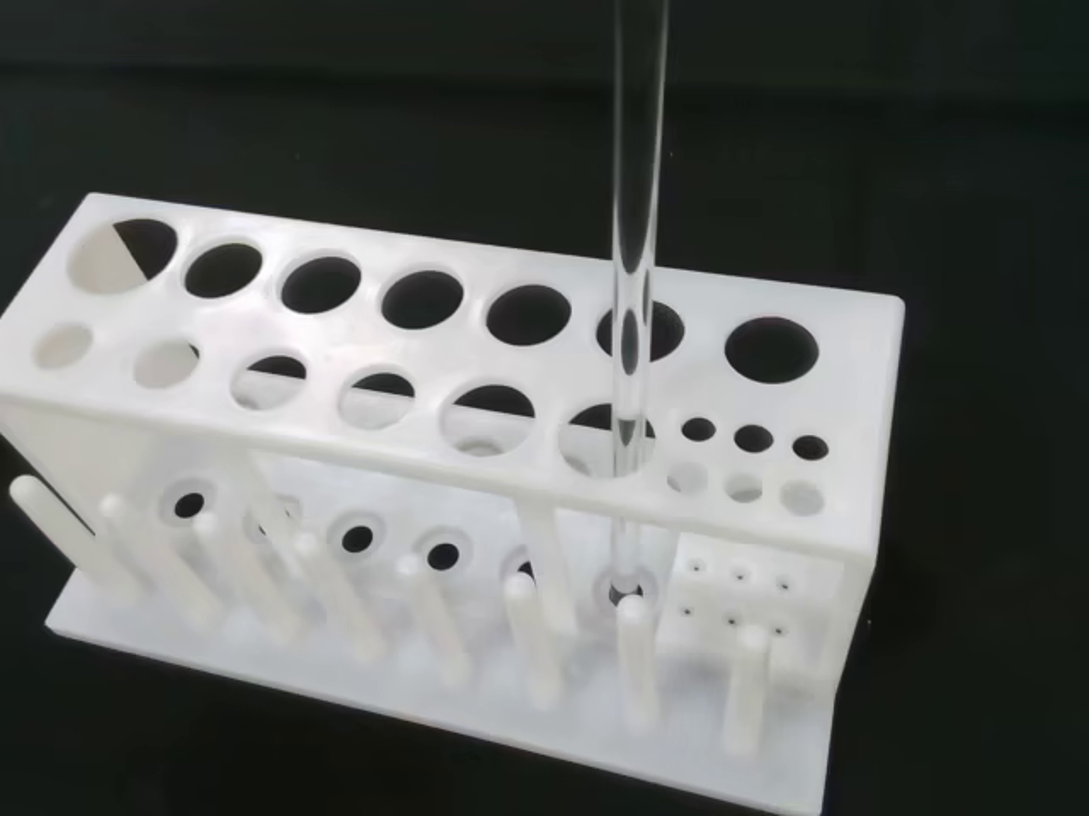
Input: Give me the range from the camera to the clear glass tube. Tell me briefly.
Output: It's roughly 15.6 cm from the lens.
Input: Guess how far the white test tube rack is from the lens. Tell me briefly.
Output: Its depth is about 24.2 cm.
